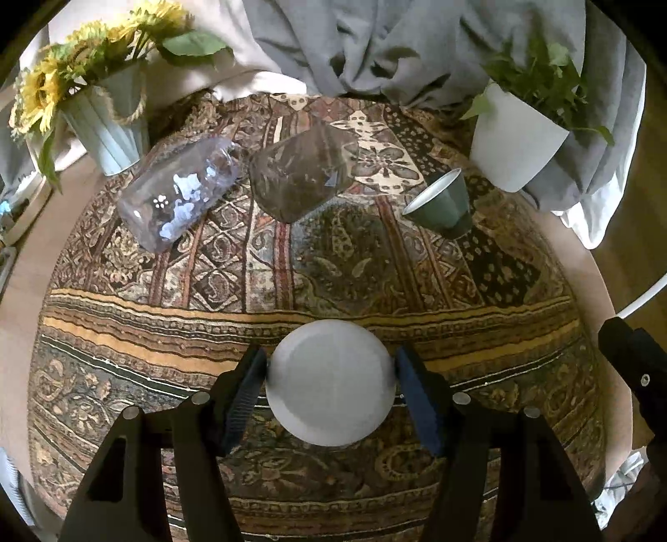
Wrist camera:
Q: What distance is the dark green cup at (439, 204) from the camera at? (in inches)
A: Roughly 7.9 in.
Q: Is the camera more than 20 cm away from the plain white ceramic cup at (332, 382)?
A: No.
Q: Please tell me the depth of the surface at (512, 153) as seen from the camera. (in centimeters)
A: Roughly 25.8 cm.
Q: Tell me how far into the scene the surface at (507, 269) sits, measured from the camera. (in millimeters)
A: Roughly 233 mm.
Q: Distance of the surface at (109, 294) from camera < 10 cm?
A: No.
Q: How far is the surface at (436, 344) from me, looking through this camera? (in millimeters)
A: Roughly 185 mm.
